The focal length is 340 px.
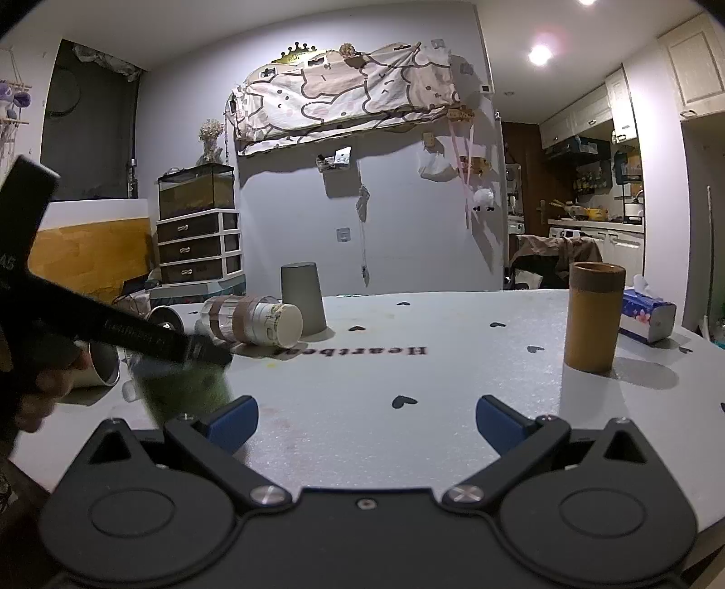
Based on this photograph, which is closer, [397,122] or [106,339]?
[106,339]

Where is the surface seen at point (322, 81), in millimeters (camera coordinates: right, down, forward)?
(-201, -987, 1172)

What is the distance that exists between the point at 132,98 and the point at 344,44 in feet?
4.008

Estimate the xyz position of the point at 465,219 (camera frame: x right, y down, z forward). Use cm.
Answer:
(38.2, -38.2, 129.0)

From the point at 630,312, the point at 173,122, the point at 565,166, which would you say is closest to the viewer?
the point at 630,312

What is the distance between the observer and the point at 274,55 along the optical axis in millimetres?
1166

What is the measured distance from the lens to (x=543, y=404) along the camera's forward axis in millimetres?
290

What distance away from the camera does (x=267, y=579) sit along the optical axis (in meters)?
0.039

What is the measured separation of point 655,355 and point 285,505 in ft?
1.622

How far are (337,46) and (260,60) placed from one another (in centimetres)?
37.1

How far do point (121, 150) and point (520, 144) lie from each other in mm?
3469

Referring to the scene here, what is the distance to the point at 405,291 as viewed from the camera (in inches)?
55.09

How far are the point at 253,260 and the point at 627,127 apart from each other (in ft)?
7.676

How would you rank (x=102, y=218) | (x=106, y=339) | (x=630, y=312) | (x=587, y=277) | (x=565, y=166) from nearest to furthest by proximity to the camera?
(x=106, y=339) < (x=587, y=277) < (x=630, y=312) < (x=102, y=218) < (x=565, y=166)

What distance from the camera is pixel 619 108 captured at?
55.77 inches

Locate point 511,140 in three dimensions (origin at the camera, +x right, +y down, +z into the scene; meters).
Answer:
(1.468, -1.813, 2.966)

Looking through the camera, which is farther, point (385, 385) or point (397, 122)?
point (397, 122)

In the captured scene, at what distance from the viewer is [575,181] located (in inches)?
115.69

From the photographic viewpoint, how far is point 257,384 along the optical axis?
0.381 metres

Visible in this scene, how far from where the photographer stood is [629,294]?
0.413m

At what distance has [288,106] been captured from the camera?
1.208m

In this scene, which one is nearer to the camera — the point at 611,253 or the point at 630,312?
the point at 630,312

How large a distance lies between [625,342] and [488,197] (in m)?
0.974
